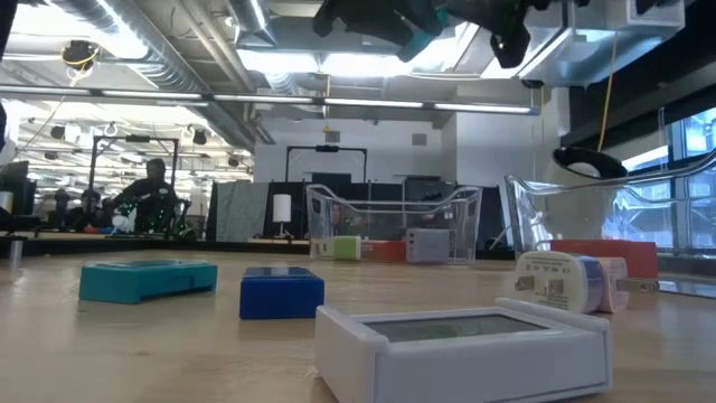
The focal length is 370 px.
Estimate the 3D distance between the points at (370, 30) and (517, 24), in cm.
17.0
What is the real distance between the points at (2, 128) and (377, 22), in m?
0.42
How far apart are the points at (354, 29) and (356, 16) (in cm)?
1.3
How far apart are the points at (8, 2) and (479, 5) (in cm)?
50.3
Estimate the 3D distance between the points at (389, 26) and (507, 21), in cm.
12.3
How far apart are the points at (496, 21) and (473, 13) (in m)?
0.03
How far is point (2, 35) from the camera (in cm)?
38.7
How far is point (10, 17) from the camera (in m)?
0.39
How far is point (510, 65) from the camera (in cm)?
42.5
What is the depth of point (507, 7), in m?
0.40
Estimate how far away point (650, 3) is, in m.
0.36
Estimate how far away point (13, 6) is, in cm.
39.0
